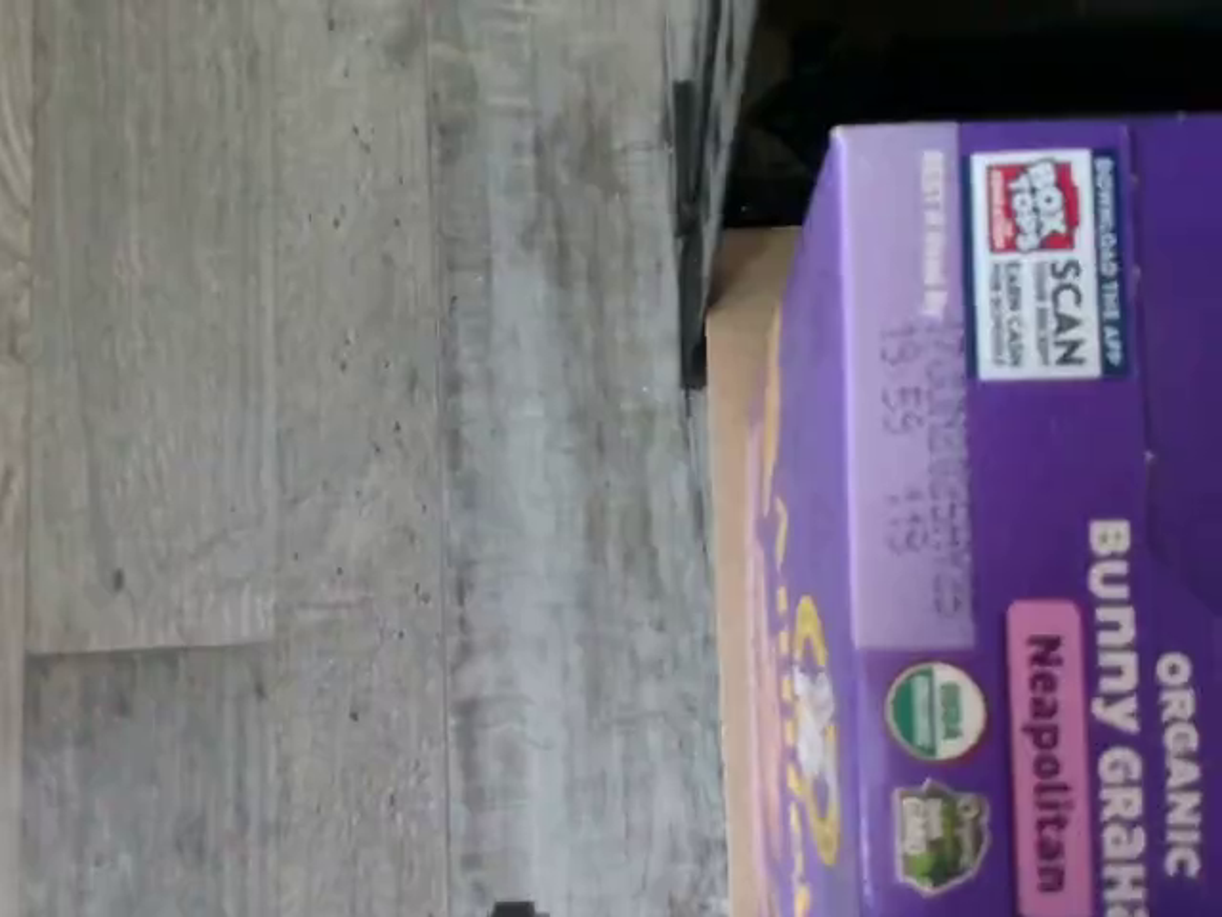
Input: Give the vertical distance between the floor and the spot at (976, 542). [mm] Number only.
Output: 275
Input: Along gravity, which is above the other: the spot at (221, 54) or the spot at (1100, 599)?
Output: spot at (1100, 599)
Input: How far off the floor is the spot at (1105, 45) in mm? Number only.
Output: 134
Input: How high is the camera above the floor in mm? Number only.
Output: 395
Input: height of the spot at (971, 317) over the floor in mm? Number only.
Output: 275
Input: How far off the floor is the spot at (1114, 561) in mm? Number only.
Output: 276
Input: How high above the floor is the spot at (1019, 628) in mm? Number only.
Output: 275
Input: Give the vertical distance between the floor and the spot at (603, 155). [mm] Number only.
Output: 0
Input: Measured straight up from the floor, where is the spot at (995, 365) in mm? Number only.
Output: 275
